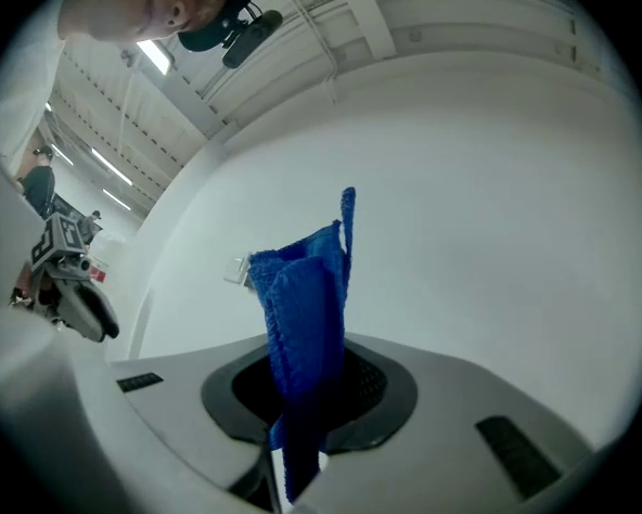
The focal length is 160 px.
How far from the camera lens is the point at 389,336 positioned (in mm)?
195

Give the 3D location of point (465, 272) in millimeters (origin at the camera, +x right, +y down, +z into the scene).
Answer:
(195, 23, 180)

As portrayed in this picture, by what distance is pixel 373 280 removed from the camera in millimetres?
241

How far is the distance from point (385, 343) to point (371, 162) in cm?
39.8

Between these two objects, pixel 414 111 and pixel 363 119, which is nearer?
pixel 414 111

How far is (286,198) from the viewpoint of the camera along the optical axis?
46.4 centimetres

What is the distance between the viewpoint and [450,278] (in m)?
0.188

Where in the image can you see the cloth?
(308, 302)

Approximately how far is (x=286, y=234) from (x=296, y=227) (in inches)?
1.19

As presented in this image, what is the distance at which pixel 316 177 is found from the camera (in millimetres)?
448

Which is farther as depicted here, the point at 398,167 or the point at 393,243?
the point at 398,167

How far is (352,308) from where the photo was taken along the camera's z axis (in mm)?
236

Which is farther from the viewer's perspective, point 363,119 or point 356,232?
point 363,119

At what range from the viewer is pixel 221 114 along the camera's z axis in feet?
4.524

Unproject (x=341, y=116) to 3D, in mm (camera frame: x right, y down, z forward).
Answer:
(94, -640, 605)

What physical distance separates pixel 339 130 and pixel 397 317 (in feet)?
2.159

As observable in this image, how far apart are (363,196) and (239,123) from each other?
216.2 centimetres

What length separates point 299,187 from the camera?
0.462m
